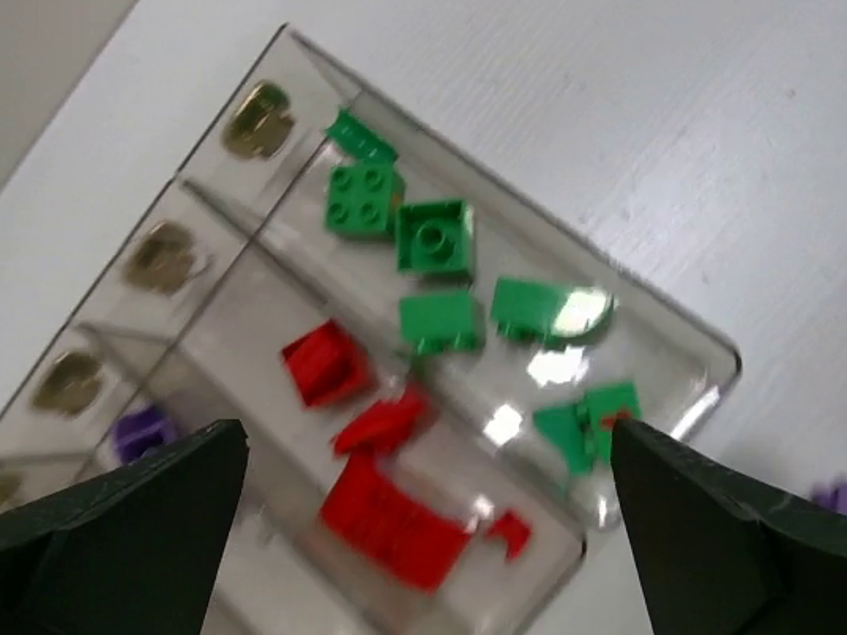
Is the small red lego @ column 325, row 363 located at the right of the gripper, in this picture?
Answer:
Nope
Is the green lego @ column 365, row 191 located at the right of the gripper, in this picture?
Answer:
Nope
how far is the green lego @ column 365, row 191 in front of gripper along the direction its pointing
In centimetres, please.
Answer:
About 16.1 centimetres, forward only.
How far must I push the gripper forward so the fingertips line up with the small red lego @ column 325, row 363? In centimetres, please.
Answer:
It's 9.0 centimetres.
